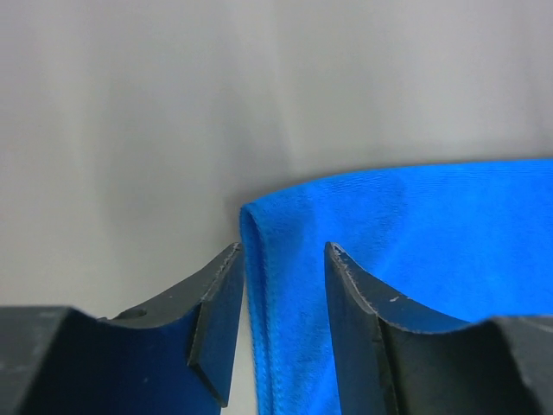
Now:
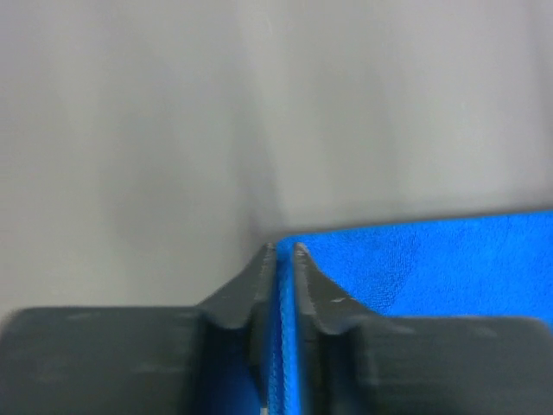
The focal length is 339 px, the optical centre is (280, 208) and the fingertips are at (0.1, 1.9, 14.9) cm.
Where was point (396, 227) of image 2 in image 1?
[380, 173]
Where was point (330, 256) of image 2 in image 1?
[322, 206]
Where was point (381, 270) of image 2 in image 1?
[369, 216]
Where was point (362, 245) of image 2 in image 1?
[349, 192]
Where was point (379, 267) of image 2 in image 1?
[367, 213]
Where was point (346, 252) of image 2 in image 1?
[335, 200]
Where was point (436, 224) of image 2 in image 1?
[421, 169]
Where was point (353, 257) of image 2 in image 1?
[341, 205]
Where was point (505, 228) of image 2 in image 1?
[488, 173]
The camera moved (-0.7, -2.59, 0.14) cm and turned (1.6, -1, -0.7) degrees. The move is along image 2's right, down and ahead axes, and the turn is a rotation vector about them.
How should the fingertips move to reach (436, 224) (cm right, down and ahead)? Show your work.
Same point in image 1: (421, 169)
Lens distortion: small
With the camera's turn undone = (421, 169) rotated by (-1.6, 1, 0.7) degrees = (428, 180)
Parallax in y = 180 - 224 = -44 px
Pixels from centre = 180 - 208 = -28 px
Depth = (focal length * move down - pixels from centre * move ahead) / parallax = (339 * (-2.59) - (-28) * 0.14) / (-44) = (-878.01 - (-3.92)) / (-44) = -874.09 / (-44) = 19.9 cm
Right of the camera = (x - centre x) * depth / focal length = (436 - 280) * 19.9 / 339 = 9.2 cm
Down from the camera = (y - centre y) * depth / focal length = (224 - 208) * 19.9 / 339 = 0.9 cm
From the fingertips = (right, down, depth) - fingertips = (9.2, 0.9, 19.9) - (0.1, 1.9, 14.9) = (9.1, -1.0, 5.0) cm
Between the fingers? no
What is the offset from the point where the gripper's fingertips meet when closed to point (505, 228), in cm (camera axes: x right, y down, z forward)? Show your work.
Same point in image 1: (488, 173)
Lens distortion: small
With the camera's turn undone = (488, 173) rotated by (-1.6, 1, 0.7) degrees = (496, 185)
Parallax in y = 185 - 228 = -43 px
Pixels from centre = 185 - 208 = -23 px
Depth = (focal length * move down - pixels from centre * move ahead) / parallax = (339 * (-2.59) - (-23) * 0.14) / (-43) = (-878.01 - (-3.22)) / (-43) = -874.79 / (-43) = 20.3 cm
Right of the camera: about 13.6 cm
Down from the camera: about 1.3 cm
From the fingertips = (right, down, depth) - fingertips = (13.6, 1.3, 20.3) - (0.1, 1.9, 14.9) = (13.5, -0.6, 5.4) cm
Between the fingers? no
